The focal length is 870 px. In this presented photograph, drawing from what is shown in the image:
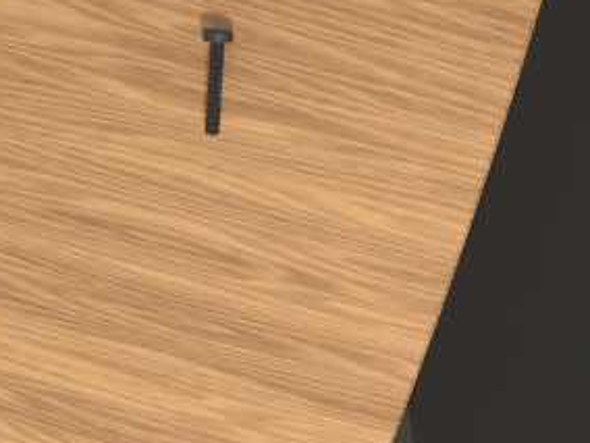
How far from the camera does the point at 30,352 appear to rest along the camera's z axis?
13.98 inches

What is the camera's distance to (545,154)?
70.3 centimetres

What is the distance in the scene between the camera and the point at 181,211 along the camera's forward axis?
33.3 cm

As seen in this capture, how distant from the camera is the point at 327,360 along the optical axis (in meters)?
0.350
